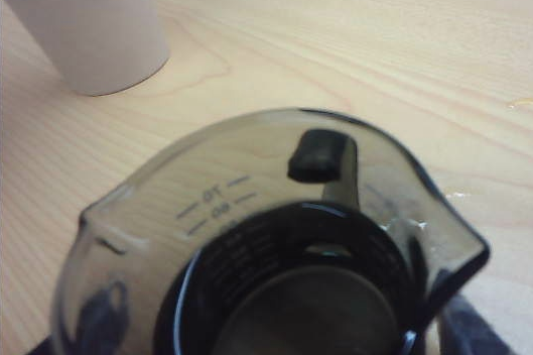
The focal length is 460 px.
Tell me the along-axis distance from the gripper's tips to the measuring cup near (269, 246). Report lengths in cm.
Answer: 3.7 centimeters or so.
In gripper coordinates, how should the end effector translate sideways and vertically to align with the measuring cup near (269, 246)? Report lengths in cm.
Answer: It's 0.9 centimeters left and 2.7 centimeters down.
